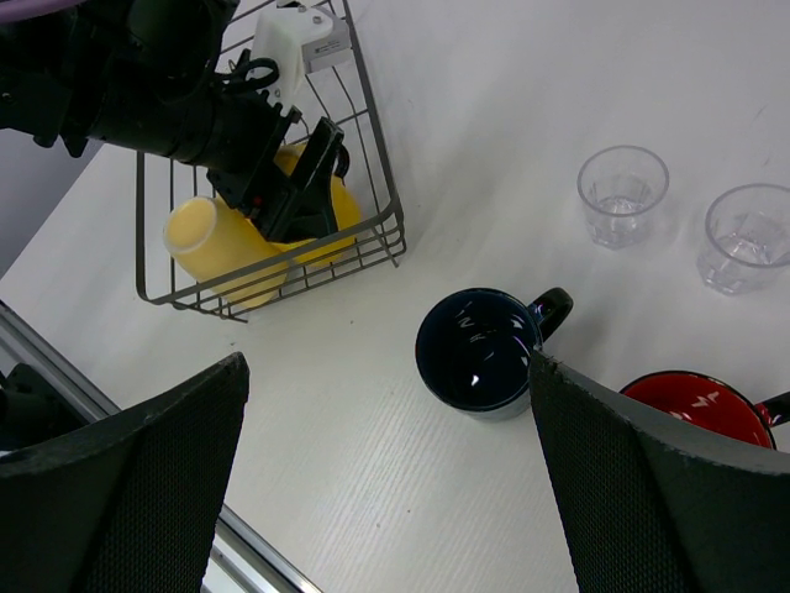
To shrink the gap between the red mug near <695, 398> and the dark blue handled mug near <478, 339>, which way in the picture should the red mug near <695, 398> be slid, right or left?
left
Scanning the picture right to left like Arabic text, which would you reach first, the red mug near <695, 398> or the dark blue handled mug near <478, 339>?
the red mug
